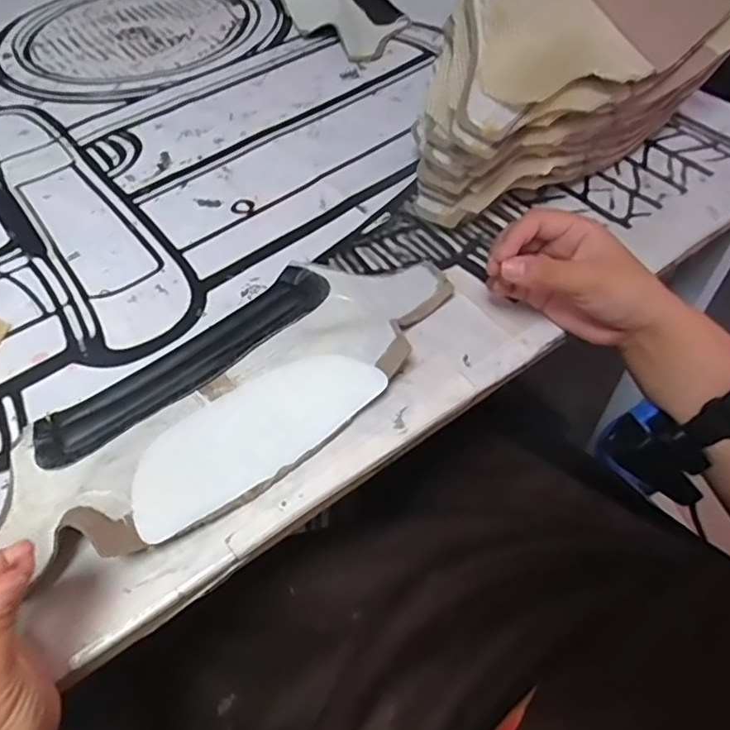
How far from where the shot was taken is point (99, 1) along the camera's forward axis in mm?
873

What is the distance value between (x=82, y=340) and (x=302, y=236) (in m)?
0.196

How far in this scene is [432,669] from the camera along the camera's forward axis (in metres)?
0.410

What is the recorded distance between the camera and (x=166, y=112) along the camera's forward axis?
0.654 metres

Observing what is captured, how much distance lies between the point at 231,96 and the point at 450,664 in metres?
0.604

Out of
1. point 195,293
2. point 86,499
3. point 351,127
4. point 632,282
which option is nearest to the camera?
point 86,499

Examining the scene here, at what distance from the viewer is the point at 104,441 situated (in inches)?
15.16

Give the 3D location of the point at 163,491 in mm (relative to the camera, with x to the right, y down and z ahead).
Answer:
(-116, 72, 350)

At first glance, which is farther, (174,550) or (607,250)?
(607,250)

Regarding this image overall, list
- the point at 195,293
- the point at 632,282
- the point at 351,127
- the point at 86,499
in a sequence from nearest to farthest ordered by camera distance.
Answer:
the point at 86,499 → the point at 632,282 → the point at 195,293 → the point at 351,127

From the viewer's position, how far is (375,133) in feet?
2.027

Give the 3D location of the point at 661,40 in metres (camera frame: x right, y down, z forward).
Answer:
(0.307, -0.337, 0.625)

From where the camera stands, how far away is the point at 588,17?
18.66 inches

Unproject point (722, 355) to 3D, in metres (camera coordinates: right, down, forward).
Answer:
(0.238, -0.008, 0.419)

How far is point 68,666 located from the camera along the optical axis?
317mm

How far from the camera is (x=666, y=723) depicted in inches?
10.71

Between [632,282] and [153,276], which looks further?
[153,276]

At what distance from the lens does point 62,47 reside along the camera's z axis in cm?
77.4

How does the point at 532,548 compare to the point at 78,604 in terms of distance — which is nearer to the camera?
the point at 78,604

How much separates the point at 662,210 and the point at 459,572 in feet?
1.167

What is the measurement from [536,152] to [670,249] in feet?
0.476

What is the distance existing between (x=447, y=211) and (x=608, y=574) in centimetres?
29.2

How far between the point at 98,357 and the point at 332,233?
0.212m
